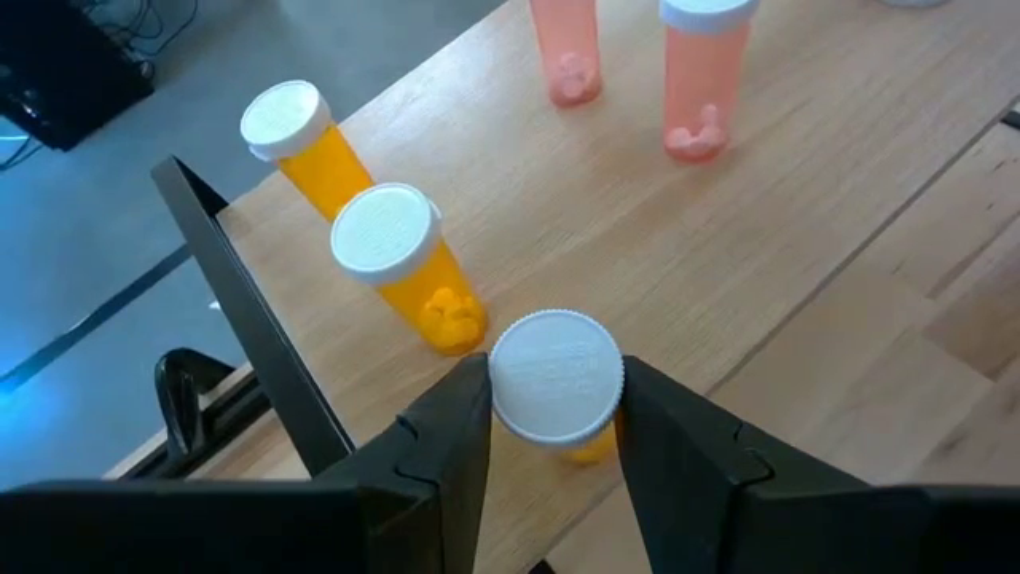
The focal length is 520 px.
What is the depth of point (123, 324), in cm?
159.0
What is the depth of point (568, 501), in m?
0.146
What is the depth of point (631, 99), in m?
0.207
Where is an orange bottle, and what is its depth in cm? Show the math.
Pixel: (557, 383)
Opposite edges: (557, 310), (557, 452)
Apparent size = 452 - 310 = 142 px
True size ≈ 2.8 cm
Distance from the camera = focal length × true size / apparent size = 520 × 2.8 / 142 = 10.3 cm
